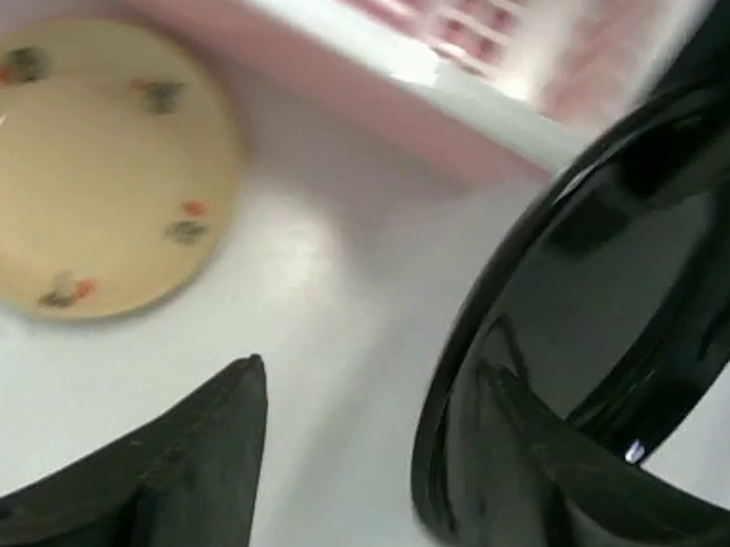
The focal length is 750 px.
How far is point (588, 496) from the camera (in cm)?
7.9
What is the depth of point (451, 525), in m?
0.182
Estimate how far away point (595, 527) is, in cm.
6.7
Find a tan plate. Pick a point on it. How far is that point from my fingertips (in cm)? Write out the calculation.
Where the fingertips would meet: at (370, 380), depth ≈ 14.9 cm
Tan plate: at (82, 171), depth ≈ 37.7 cm
Forward = object depth − fingertip depth = 37.7 − 14.9 = 22.8 cm
Right of the fingertips ≈ -15.7 cm
Down from the fingertips ≈ -7.8 cm
Total distance = √(forward² + right² + down²) = √(22.8² + (-15.7)² + (-7.8)²) = 28.8 cm
